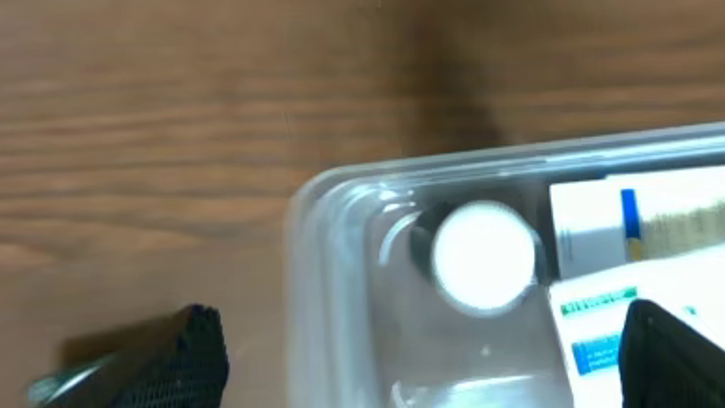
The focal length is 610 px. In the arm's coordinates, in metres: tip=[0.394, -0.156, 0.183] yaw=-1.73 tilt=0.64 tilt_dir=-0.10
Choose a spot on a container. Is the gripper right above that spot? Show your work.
Container: at (421, 378)
Spot straight below the gripper: (423, 264)
Gap right in the image ≈ -0.001 m
Gap up in the image ≈ -0.052 m
Image right, in the arm's axes = (cos(yaw), sin(yaw)) = (cos(-1.73), sin(-1.73)) = (-0.159, -0.987)
Image up, in the arm's axes = (-sin(yaw), cos(yaw)) = (0.987, -0.159)
Move = gap right * image right + gap up * image up = -0.001 * (-0.159, -0.987) + (-0.052) * (0.987, -0.159) = (-0.051, 0.009) m
Goal = tip + move = (0.394, -0.156) + (-0.051, 0.009) = (0.343, -0.147) m
Length of the move = sqrt((-0.051)^2 + 0.009^2) = 0.052 m
Lined up (within 0.02 m)? 0.052 >= 0.02, so no
